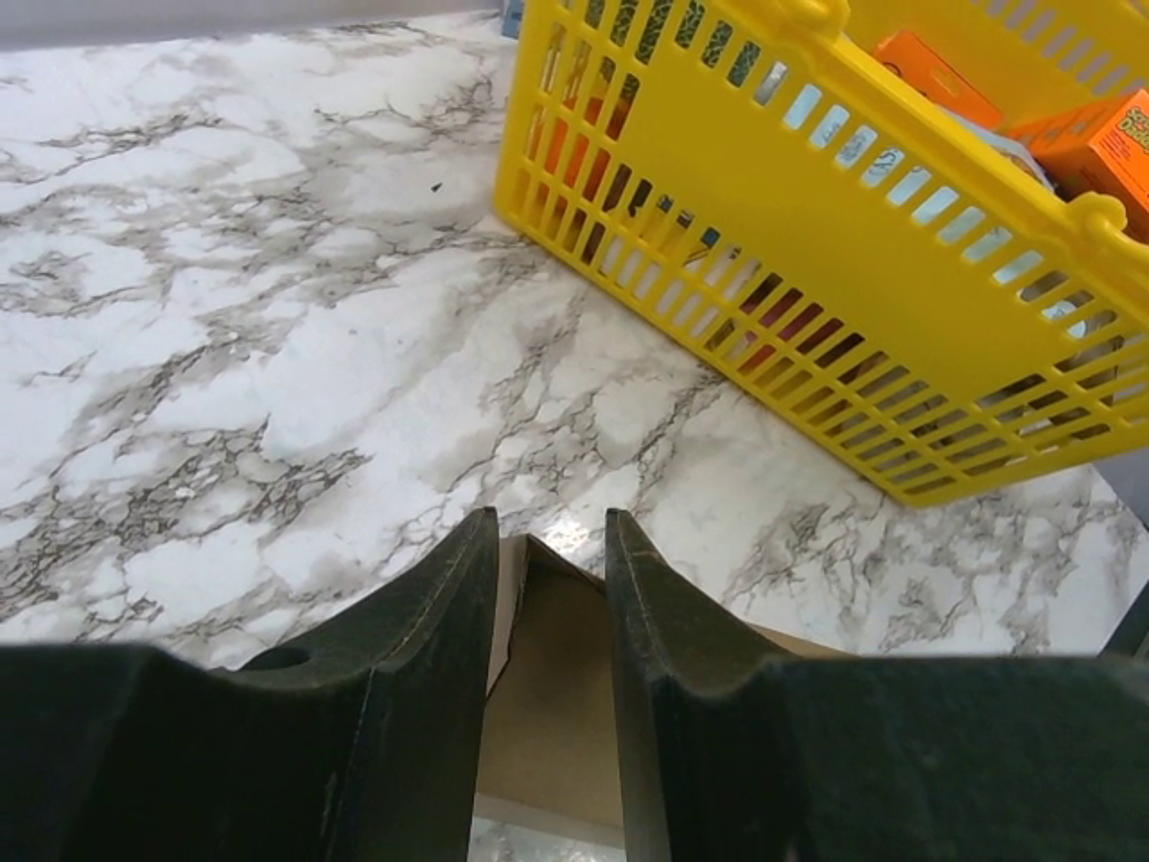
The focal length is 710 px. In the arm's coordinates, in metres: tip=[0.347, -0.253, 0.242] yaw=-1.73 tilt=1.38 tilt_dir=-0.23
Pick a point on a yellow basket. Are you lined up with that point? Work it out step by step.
Yellow basket: at (720, 157)
Spot straight below the gripper: (508, 573)
Gap right in the picture ≈ 0.112 m
Gap up in the picture ≈ 0.248 m
Picture right, in the arm's axes = (cos(yaw), sin(yaw)) = (cos(-1.73), sin(-1.73)) = (-0.159, -0.987)
Picture up, in the arm's axes = (-sin(yaw), cos(yaw)) = (0.987, -0.159)
Move = gap right × picture right + gap up × picture up = 0.112 × (-0.159, -0.987) + 0.248 × (0.987, -0.159) = (0.227, -0.150) m
Target = tip + move = (0.347, -0.253) + (0.227, -0.150) = (0.574, -0.403) m
Distance to move = √(0.227² + (-0.150)²) = 0.272 m
Lined up (within 0.02 m)? 0.272 ≥ 0.02, so no
